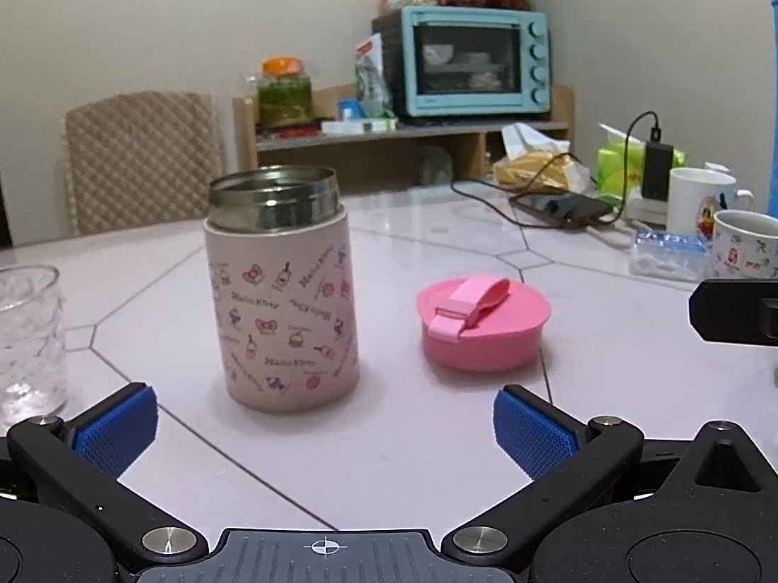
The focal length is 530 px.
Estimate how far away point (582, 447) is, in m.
0.083
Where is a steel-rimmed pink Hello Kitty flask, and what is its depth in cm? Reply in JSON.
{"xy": [277, 235], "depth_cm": 26.6}
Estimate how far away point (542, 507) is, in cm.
6.8
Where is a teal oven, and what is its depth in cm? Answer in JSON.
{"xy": [450, 63], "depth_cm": 128.1}
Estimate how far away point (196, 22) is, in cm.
133.0
